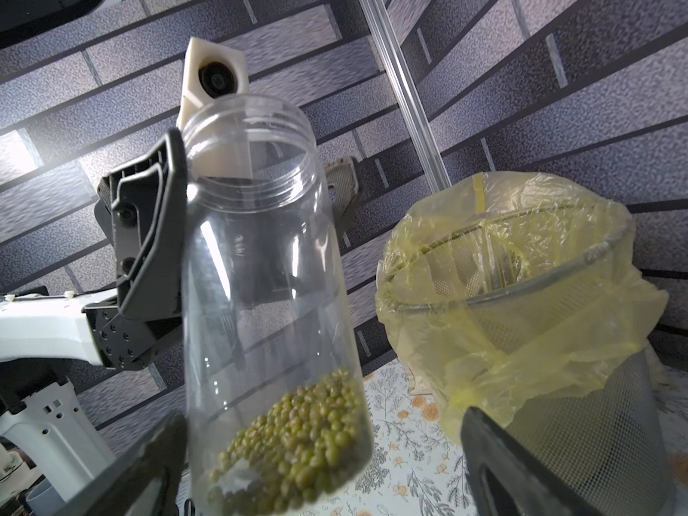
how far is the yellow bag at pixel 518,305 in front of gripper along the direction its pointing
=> About 12.1 cm along the axis.
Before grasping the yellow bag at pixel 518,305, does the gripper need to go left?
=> no
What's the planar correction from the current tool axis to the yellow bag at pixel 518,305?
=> Move 14.9 cm to the right and 3.9 cm down.
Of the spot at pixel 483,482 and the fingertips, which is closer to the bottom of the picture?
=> The spot at pixel 483,482 is closer to the bottom edge than the fingertips.
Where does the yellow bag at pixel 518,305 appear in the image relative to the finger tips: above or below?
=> The yellow bag at pixel 518,305 appears above the finger tips in the image.
